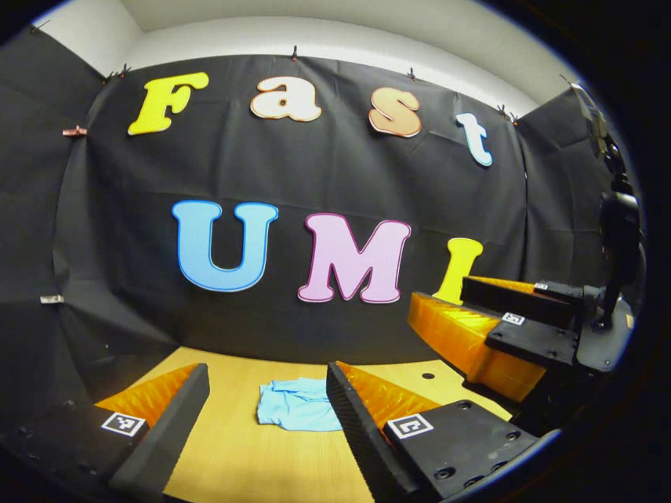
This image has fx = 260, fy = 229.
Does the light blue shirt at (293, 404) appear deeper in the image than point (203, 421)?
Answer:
yes
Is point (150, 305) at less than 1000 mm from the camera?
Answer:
yes
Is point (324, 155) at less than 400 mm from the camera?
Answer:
no
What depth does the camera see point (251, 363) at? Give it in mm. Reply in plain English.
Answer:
815 mm.
